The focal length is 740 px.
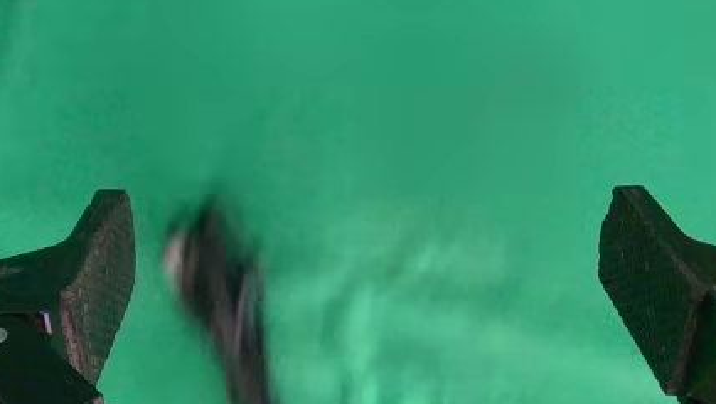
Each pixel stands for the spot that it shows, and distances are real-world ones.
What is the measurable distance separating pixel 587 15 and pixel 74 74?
0.614ft

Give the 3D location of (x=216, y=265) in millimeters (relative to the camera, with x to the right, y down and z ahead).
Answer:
(-51, 23, 263)

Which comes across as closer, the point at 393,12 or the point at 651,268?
the point at 651,268

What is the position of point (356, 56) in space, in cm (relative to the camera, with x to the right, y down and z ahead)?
(-0.1, -5.2, 26.2)

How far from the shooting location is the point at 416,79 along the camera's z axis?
26.8 centimetres

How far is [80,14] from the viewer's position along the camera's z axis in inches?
9.53

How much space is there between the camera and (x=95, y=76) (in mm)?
246

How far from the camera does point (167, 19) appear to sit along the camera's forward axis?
248 mm

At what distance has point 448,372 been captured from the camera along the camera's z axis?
0.287 meters

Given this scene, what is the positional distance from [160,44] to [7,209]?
7.7cm

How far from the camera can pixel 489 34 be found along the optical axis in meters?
0.271

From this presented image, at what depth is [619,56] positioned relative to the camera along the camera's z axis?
282mm

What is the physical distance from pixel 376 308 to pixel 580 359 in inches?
3.39

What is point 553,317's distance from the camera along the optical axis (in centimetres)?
29.2

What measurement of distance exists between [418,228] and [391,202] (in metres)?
0.014

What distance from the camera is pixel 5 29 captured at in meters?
0.238

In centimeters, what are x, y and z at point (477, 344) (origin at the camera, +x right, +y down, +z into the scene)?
(4.6, 5.5, 28.7)

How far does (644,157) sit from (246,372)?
0.567 feet

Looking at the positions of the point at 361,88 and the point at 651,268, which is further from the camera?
the point at 361,88

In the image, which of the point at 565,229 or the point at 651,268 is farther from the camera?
the point at 565,229
